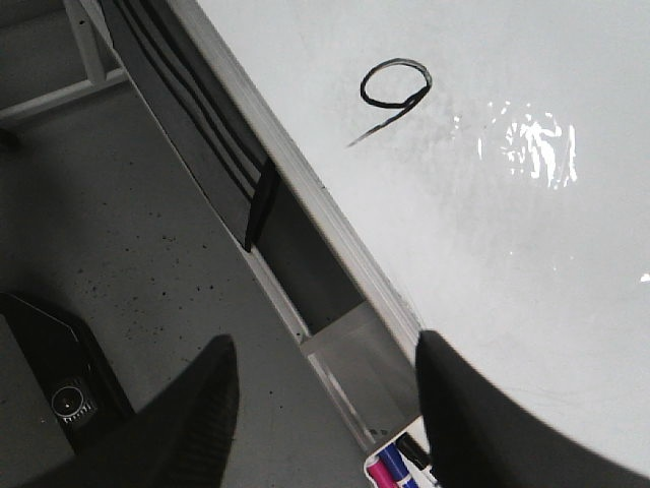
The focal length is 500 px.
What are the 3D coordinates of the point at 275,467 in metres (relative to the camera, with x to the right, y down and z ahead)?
(-0.112, 0.488, 1.047)

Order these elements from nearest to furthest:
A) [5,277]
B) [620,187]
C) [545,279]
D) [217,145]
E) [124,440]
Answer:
[124,440]
[620,187]
[545,279]
[217,145]
[5,277]

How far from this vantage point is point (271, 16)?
332mm

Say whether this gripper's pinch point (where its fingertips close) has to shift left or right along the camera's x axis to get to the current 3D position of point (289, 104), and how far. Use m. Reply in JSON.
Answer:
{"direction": "left", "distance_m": 0.027}

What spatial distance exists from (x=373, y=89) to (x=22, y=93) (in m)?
1.173

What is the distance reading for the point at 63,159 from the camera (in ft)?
3.838

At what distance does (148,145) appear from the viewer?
48.04 inches

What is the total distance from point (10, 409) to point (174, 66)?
541mm

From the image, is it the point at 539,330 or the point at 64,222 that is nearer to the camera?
the point at 539,330

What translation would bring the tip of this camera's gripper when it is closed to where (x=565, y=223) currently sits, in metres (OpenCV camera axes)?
(0.124, -0.037, 0.148)

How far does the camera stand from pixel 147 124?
4.048 feet

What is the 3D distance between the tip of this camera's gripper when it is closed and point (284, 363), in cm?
104.2

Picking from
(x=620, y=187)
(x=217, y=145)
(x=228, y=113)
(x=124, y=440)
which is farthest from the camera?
(x=217, y=145)

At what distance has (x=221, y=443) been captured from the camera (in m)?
0.095

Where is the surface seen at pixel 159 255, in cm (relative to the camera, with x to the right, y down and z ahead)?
(-38.6, 5.1, 113.8)

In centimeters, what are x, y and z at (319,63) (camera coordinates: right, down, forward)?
(-0.6, -10.9, 32.1)

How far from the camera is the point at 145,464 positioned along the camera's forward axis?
66 millimetres

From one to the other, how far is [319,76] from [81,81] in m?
1.044

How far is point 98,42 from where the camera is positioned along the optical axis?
1.044 m

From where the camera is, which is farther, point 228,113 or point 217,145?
point 217,145

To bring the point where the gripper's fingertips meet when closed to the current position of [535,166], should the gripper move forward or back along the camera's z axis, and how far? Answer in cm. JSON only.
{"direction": "forward", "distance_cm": 15.1}

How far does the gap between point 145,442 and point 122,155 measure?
1245 millimetres

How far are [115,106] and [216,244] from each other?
1.405 feet

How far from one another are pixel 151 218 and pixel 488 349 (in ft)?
3.340

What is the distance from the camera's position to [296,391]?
1107 mm

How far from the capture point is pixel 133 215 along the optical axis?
1165mm
